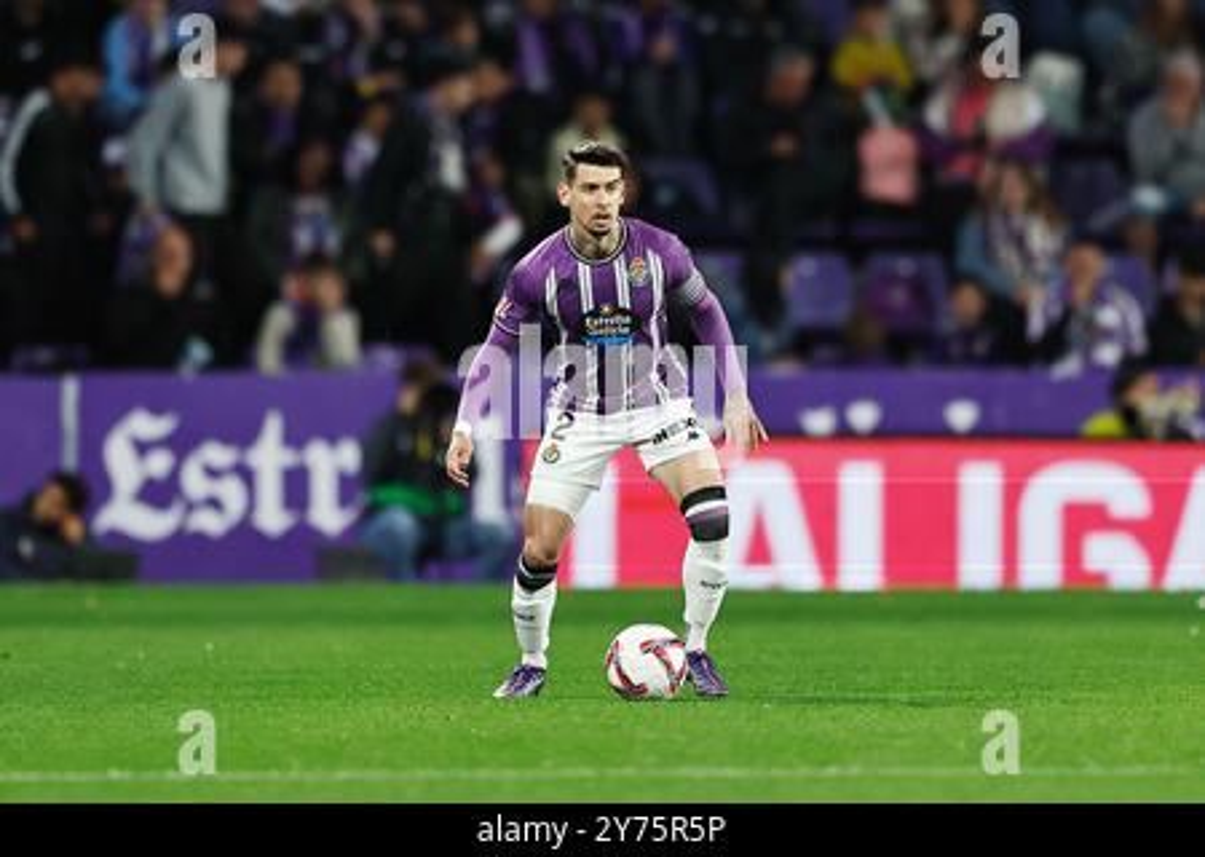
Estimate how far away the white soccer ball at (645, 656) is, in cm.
1314.1
